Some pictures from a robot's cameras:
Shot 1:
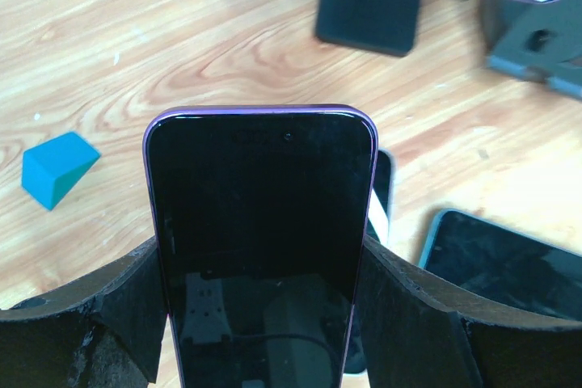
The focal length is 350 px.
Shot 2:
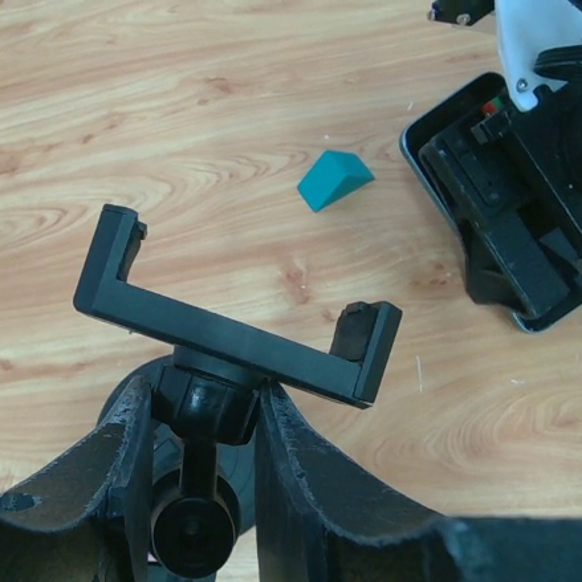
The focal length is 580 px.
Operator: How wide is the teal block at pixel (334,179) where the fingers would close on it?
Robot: About 3.2 cm, judging by the image.
